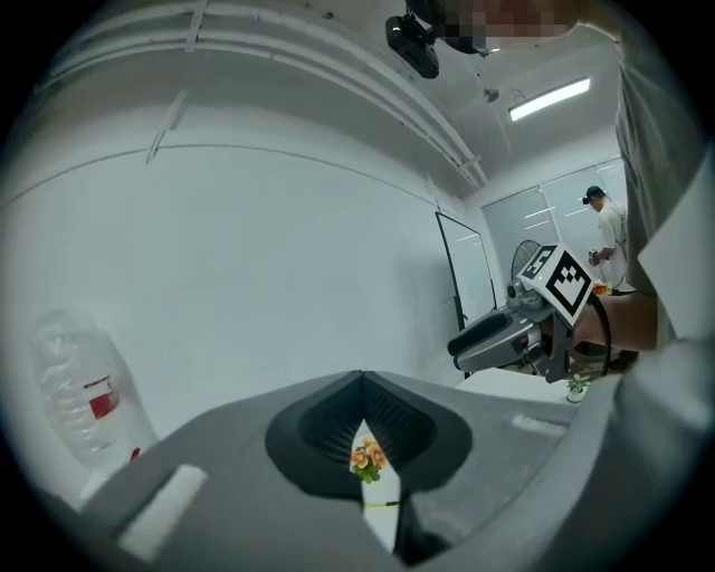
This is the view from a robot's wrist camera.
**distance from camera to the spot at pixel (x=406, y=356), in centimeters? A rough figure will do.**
About 103 centimeters

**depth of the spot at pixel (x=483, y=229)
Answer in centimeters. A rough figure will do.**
About 235 centimeters

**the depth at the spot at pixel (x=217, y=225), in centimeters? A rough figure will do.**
About 54 centimeters

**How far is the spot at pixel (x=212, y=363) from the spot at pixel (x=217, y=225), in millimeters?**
About 537 millimeters

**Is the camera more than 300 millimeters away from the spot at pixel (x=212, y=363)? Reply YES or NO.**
YES

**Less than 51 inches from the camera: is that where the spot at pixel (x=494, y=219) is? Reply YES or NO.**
NO

